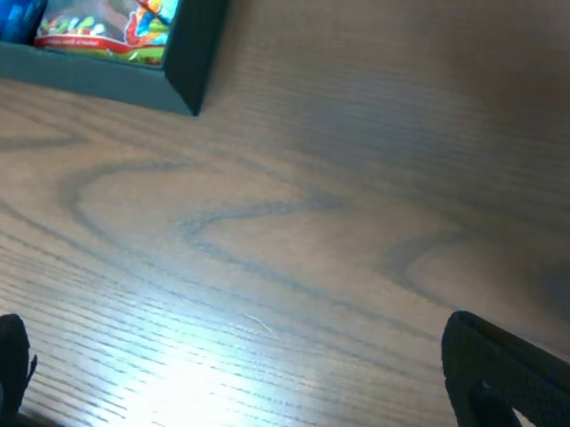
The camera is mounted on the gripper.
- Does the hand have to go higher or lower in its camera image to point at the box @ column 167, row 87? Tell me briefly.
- Head up to aim at the box.
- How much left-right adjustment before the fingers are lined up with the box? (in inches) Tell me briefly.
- 1.5 in left, roughly.
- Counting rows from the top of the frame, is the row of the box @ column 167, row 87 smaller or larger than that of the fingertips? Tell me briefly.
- The row number is smaller for the box @ column 167, row 87.
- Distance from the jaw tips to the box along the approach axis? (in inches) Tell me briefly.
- Close to 7.4 in.
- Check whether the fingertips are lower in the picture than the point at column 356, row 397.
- No.
